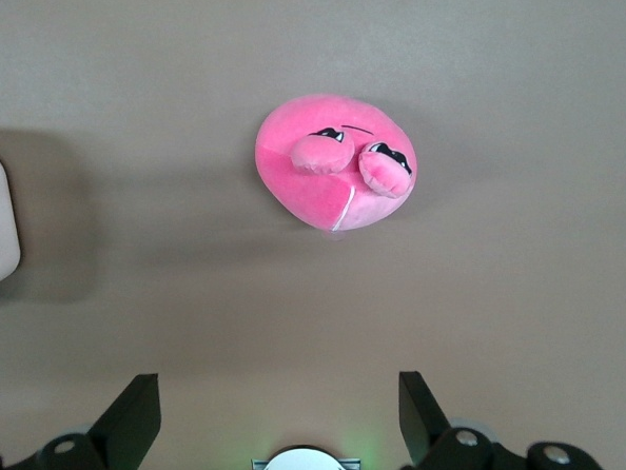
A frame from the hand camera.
So how far is pixel (133, 414) from pixel (453, 129)? (in m) -> 0.506
Roughly how far is pixel (523, 291) from pixel (1, 70) in the actual scene? (in m) -> 0.772
I'd like the distance from the camera to pixel (1, 70). (in m) -> 0.516
